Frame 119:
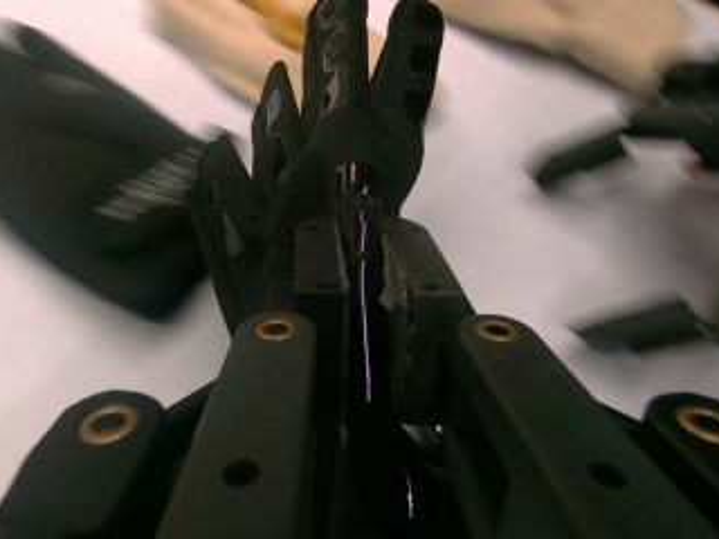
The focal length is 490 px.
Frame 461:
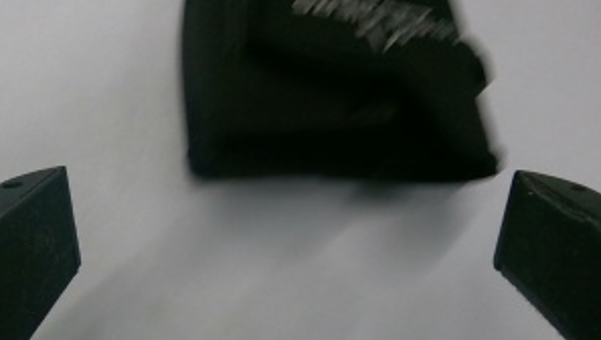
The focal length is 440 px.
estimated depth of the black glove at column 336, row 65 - 0.122 meters
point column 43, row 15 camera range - 0.148 meters
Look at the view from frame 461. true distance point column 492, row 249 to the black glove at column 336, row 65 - 0.072 meters
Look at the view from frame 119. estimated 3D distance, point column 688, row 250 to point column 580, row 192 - 0.056 meters
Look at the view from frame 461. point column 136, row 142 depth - 0.131 meters
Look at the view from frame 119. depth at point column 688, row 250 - 0.245 meters
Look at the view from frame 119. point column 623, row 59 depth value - 0.308 meters
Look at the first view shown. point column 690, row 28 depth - 0.346 meters
